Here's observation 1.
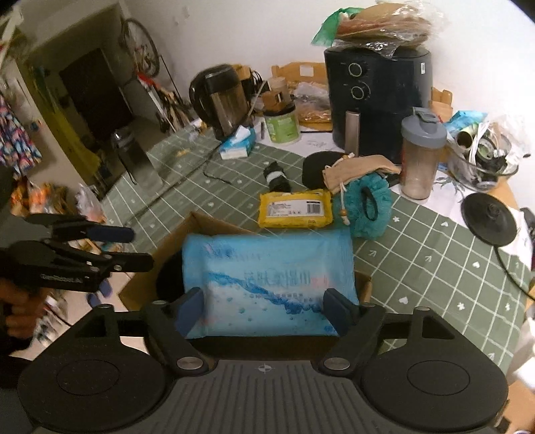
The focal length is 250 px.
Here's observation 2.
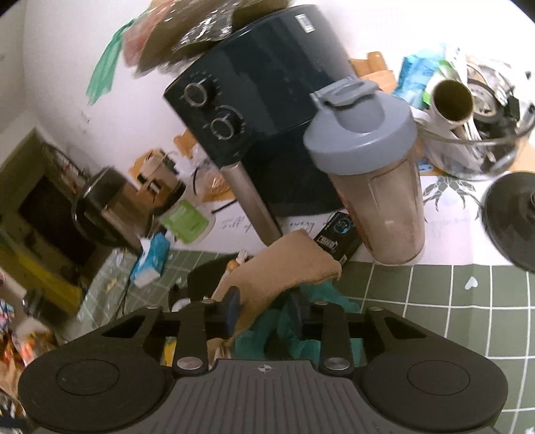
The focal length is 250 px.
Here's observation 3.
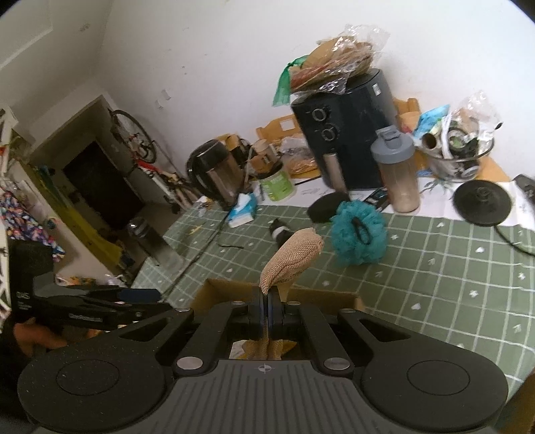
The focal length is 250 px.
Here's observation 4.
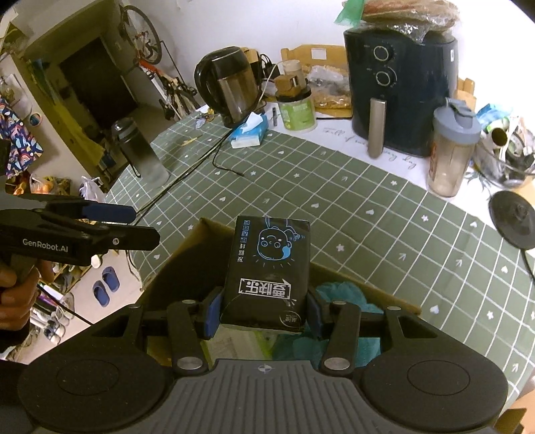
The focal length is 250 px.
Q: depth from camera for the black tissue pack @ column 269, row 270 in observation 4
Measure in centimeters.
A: 13.8
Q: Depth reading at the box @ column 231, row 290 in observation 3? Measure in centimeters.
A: 37.7
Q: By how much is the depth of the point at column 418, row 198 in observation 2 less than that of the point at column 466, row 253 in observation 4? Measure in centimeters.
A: 12.9
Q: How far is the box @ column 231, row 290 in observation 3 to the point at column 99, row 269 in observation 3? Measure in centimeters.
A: 193.5
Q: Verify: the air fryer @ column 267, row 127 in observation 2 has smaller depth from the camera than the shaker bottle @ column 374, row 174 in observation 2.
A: No
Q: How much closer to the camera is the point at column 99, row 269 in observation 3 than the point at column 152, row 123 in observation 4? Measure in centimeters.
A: 108.1
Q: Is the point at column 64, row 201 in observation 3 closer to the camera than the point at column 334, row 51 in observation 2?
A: No
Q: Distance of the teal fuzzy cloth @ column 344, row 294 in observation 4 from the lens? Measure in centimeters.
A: 17.5
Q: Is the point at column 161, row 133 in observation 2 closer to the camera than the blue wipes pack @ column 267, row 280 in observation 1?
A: No
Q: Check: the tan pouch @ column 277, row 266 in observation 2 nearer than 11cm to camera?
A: No
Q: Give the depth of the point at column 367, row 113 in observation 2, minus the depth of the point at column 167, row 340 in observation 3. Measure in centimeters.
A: 6.0
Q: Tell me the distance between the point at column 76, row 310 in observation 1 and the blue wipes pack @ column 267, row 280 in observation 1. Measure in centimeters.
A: 195.3
